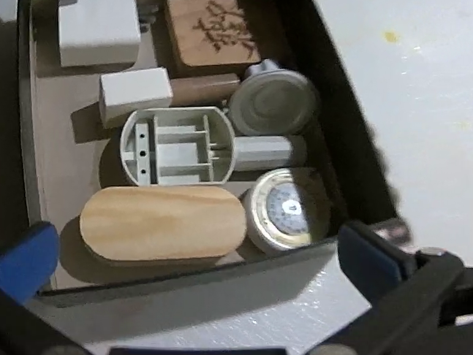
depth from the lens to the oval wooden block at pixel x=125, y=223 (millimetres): 234
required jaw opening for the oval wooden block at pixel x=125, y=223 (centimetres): 4.1
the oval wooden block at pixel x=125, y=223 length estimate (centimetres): 9.0
